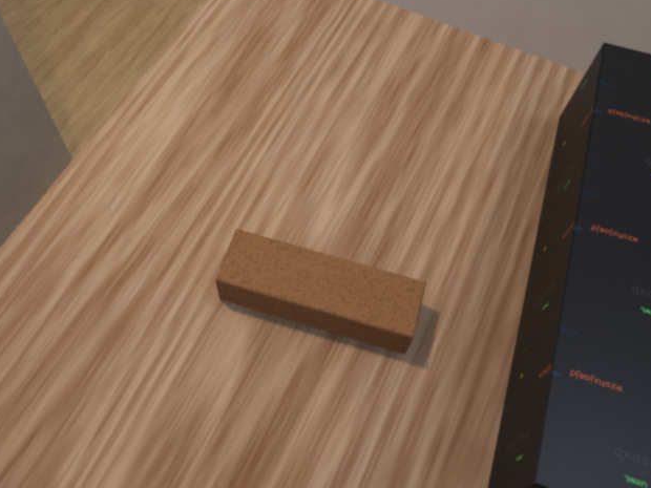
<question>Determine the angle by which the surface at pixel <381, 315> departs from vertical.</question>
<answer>90°.</answer>
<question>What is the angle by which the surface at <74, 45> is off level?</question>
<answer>0°.</answer>
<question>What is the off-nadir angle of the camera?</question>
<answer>28°.</answer>
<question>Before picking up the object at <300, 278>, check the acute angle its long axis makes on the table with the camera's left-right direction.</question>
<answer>16°.</answer>
